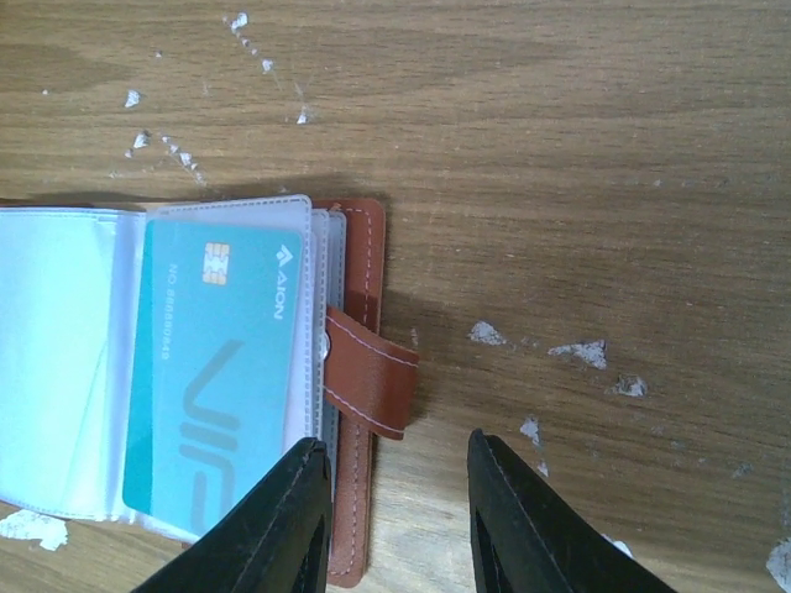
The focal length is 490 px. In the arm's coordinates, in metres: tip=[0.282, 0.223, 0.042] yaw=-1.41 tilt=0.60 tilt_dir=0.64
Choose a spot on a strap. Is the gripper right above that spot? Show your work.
Strap: at (368, 371)
Going straight down, the gripper lands at: (437, 432)
Gap right in the picture ≈ -0.014 m
Gap up in the picture ≈ 0.016 m
Picture right, in the arm's axes = (cos(yaw), sin(yaw)) = (cos(-1.41), sin(-1.41)) = (0.160, -0.987)
Picture up, in the arm's axes = (-sin(yaw), cos(yaw)) = (0.987, 0.160)
Move = gap right * picture right + gap up * picture up = -0.014 * (0.160, -0.987) + 0.016 * (0.987, 0.160) = (0.014, 0.016) m
Goal = tip + move = (0.282, 0.223) + (0.014, 0.016) = (0.296, 0.239) m
Length of the move = sqrt(0.014^2 + 0.016^2) = 0.021 m
Lined up (within 0.02 m)? 0.021 >= 0.02, so no
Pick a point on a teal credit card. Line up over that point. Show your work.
Teal credit card: at (220, 284)
Going straight down, the gripper lands at: (437, 432)
Gap right in the picture ≈ -0.054 m
Gap up in the picture ≈ 0.039 m
Picture right, in the arm's axes = (cos(yaw), sin(yaw)) = (cos(-1.41), sin(-1.41)) = (0.160, -0.987)
Picture up, in the arm's axes = (-sin(yaw), cos(yaw)) = (0.987, 0.160)
Move = gap right * picture right + gap up * picture up = -0.054 * (0.160, -0.987) + 0.039 * (0.987, 0.160) = (0.030, 0.060) m
Goal = tip + move = (0.282, 0.223) + (0.030, 0.060) = (0.312, 0.283) m
Length of the move = sqrt(0.030^2 + 0.060^2) = 0.067 m
Lined up before the move (within 0.02 m)? 0.067 >= 0.02, so no
